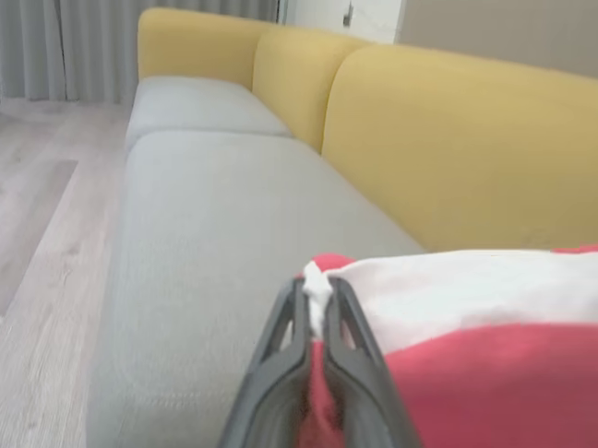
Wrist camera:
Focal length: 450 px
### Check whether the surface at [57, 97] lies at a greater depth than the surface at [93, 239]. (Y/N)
Y

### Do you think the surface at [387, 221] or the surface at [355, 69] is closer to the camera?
the surface at [387, 221]

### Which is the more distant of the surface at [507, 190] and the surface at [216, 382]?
the surface at [507, 190]

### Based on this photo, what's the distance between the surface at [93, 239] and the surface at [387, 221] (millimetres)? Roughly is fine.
966 mm

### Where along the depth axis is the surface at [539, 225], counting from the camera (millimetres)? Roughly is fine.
676 mm

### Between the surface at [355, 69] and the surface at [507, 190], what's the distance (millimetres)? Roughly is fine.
752 mm

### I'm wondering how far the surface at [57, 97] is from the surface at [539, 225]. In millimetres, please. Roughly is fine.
3245 mm

